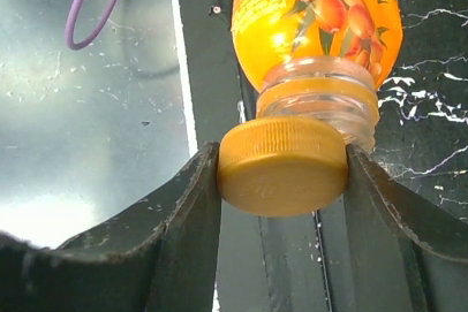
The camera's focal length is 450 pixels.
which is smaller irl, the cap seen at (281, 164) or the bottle The cap
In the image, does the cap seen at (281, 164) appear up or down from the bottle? Down
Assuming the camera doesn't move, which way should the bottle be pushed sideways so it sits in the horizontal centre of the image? Left
